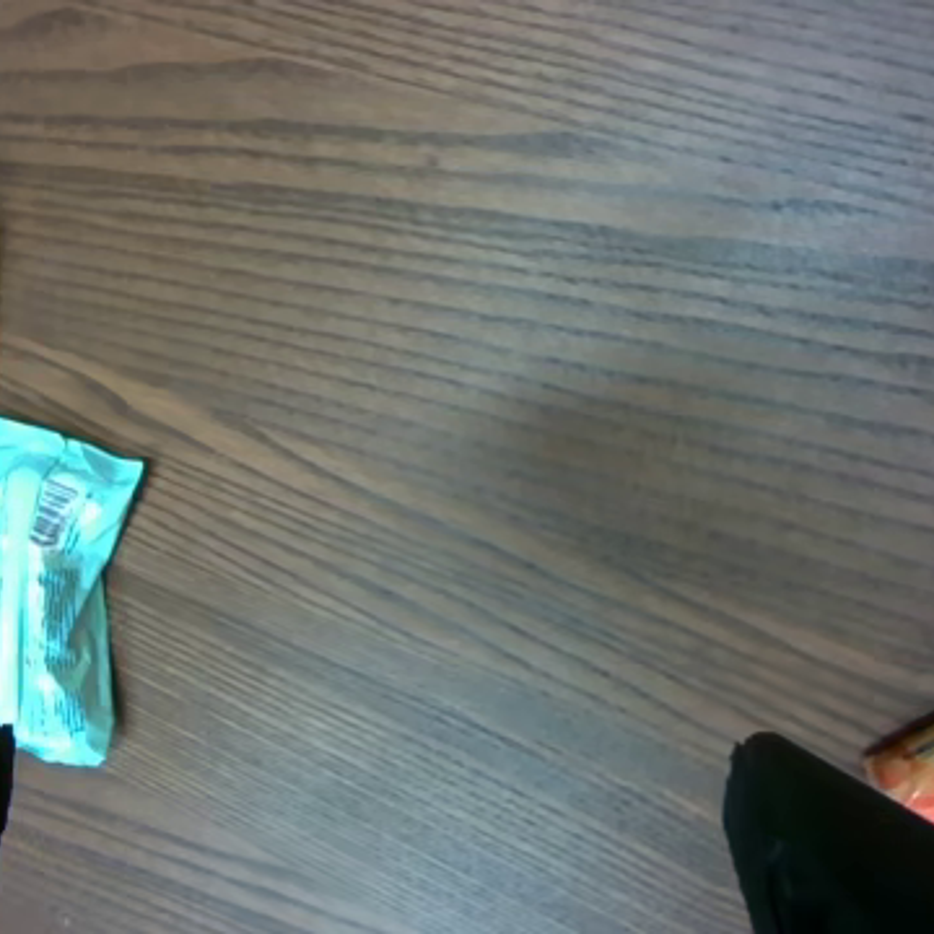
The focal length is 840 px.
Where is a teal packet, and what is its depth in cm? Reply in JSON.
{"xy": [40, 491], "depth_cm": 30.2}
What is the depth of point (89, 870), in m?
0.359
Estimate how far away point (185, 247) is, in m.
0.295
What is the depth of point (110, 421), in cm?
31.7
